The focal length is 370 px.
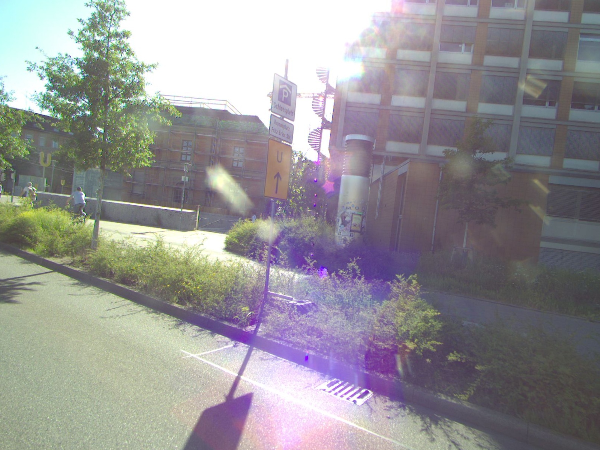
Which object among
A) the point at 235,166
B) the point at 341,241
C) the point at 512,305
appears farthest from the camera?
the point at 235,166

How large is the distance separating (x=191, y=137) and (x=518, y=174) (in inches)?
1436

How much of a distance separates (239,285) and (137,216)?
73.4ft

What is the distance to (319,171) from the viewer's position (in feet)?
83.0

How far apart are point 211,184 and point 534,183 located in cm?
3520

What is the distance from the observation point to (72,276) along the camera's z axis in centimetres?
762

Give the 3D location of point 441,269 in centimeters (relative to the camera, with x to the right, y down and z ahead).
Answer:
(512, 154, 1322)

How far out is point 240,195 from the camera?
141ft

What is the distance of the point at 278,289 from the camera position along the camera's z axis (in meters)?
6.34

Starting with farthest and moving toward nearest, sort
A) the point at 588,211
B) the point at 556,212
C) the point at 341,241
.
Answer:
the point at 588,211
the point at 556,212
the point at 341,241

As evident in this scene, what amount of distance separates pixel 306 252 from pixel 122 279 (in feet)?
19.0

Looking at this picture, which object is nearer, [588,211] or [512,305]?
[512,305]

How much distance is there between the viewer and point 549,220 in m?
17.0

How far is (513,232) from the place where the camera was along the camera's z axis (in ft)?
56.1

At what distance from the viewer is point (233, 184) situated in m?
49.6

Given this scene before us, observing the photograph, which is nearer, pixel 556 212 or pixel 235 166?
pixel 556 212

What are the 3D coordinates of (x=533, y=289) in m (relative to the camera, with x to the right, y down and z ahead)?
(6.00, 1.59, 9.27)

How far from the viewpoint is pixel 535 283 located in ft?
32.4

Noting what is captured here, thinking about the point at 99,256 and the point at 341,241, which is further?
the point at 341,241

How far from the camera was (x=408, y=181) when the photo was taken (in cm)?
1812

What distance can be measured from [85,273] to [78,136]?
3.17 meters

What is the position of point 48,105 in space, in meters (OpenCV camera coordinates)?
(-5.92, -2.71, 9.01)

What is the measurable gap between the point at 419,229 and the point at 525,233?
4.80 meters
